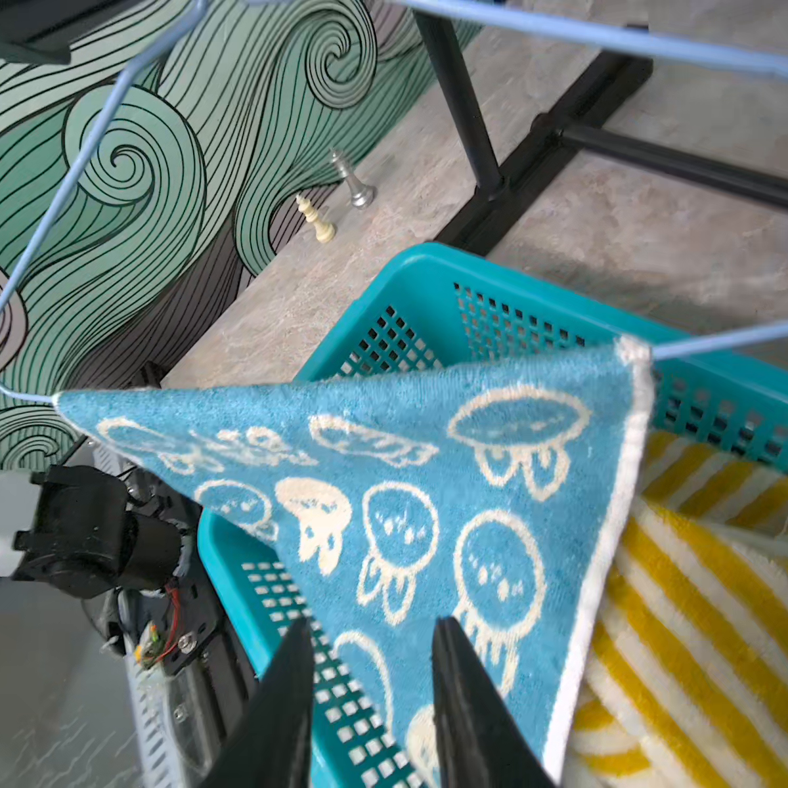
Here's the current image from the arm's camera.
**Is the gap between the fingertips and the striped towel seen at 737,663 smaller than 0.3 m? Write 1 for yes and 0 for no.**
1

**Looking at this photo, what's the depth of the teal-blue bunny towel seen at 435,494 (m)?**
0.209 m.

**Along the approach direction, how far is the teal basket seen at 443,310 past the fingertips (m)?**
0.274 m.

